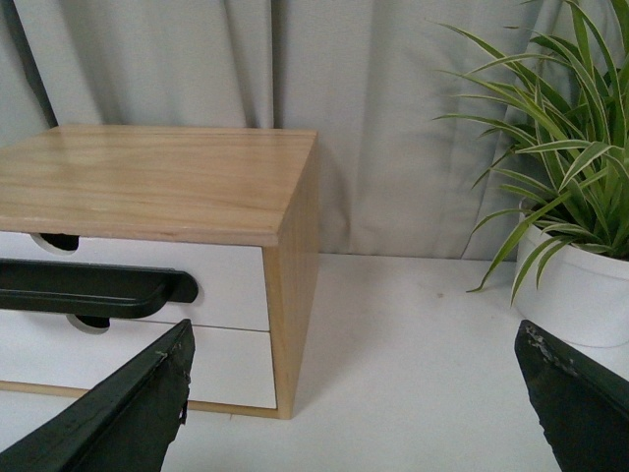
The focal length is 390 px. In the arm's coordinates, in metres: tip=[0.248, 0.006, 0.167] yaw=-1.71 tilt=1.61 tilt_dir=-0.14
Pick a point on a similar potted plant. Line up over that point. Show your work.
Similar potted plant: at (580, 289)
Going straight down, the gripper lands: below the image
Offset right in the image ≈ 0.276 m
Offset up in the image ≈ 0.270 m
Image right, in the arm's axes = (cos(yaw), sin(yaw)) = (cos(-1.71), sin(-1.71)) = (-0.139, -0.990)
Image up, in the arm's axes = (-sin(yaw), cos(yaw)) = (0.990, -0.139)
Move = offset right · image right + offset up · image up = 0.276 · (-0.139, -0.990) + 0.270 · (0.990, -0.139) = (0.229, -0.311) m
Goal = tip + move = (0.248, 0.006) + (0.229, -0.311) = (0.477, -0.305) m
Distance to move = √(0.229² + (-0.311)²) = 0.386 m
Lined up before moving (within 0.02 m)? 0.386 ≥ 0.02, so no
